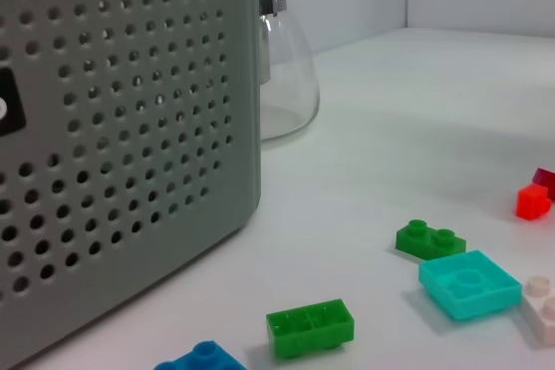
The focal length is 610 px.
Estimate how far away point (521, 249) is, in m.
0.307
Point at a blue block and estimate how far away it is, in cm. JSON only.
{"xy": [468, 285], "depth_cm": 25.7}
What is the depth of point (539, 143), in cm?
44.9
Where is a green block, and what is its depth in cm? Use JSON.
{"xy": [302, 330], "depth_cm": 23.1}
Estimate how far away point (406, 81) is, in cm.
63.0
